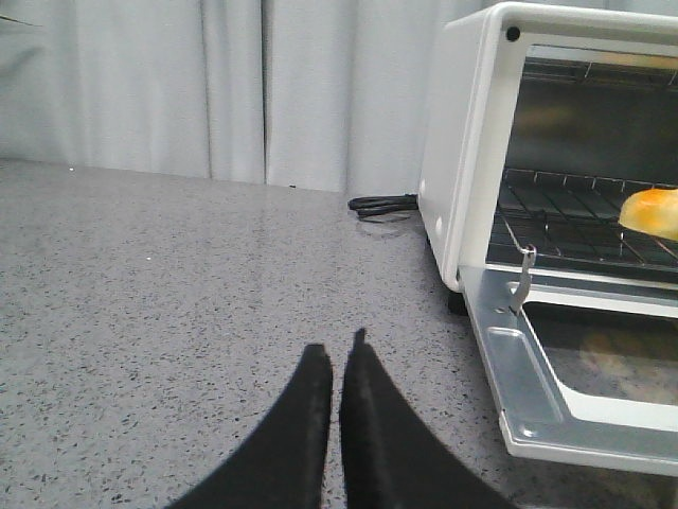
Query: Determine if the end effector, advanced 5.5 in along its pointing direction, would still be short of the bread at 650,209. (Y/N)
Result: Y
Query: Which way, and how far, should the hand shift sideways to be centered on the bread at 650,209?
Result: right: 19.1 cm
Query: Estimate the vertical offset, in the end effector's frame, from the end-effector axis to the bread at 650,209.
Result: down: 2.6 cm
